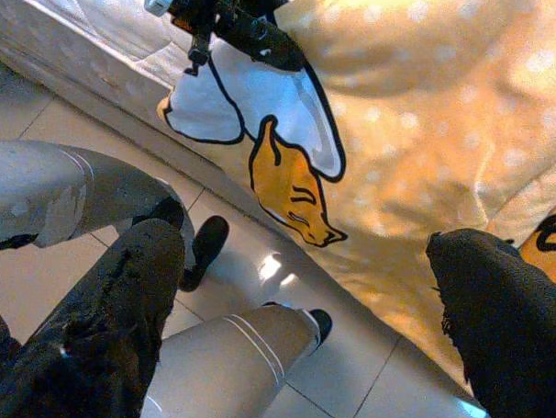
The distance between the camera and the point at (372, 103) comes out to 10.4 inches.
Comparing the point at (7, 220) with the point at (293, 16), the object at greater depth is the point at (7, 220).
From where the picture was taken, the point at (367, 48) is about 9.6 inches away.
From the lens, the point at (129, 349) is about 2.6 inches away.
